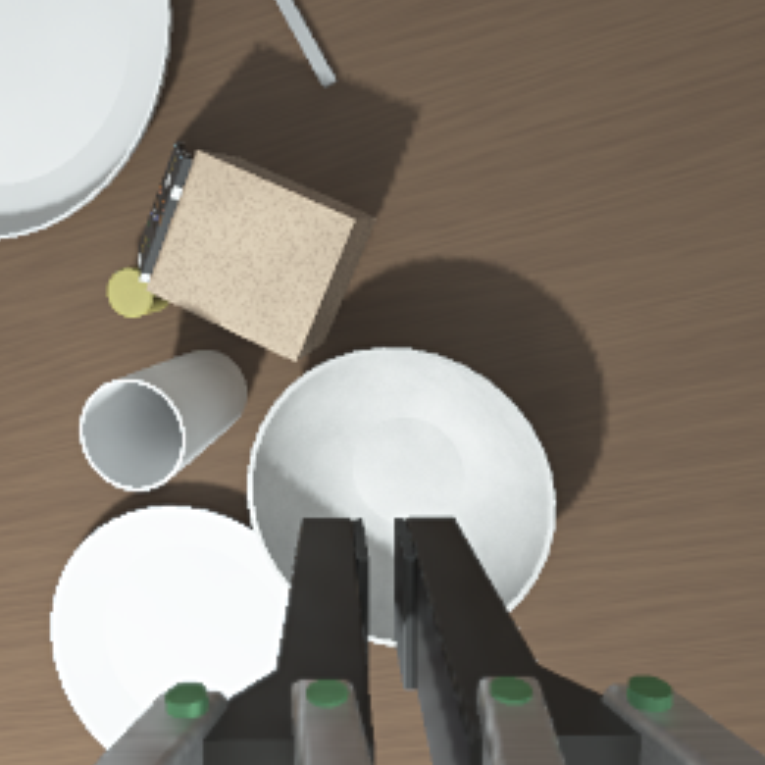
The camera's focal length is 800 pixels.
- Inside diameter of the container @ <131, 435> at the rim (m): 0.06
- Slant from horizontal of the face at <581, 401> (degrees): 0
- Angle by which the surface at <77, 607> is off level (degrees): 24
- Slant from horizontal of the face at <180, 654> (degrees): 0
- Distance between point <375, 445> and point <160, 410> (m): 0.14
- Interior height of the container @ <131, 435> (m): 0.10
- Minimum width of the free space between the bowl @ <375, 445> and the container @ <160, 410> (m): 0.02
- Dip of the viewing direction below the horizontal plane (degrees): 74
